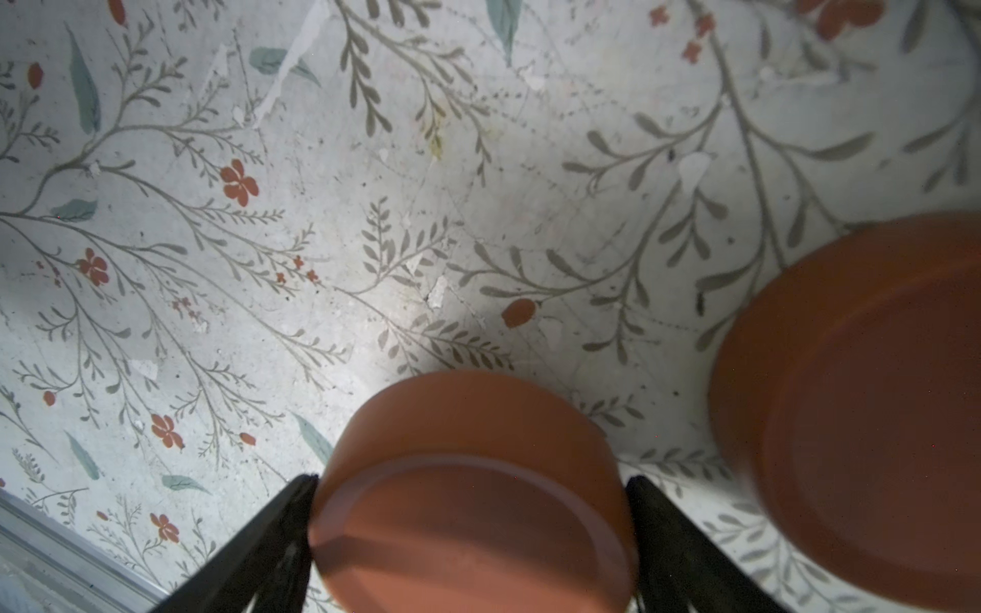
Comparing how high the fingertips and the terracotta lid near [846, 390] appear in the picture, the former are lower.
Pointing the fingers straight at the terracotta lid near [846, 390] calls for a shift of 0.079 m right and 0.039 m up.
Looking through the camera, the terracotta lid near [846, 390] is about 0.073 m away.
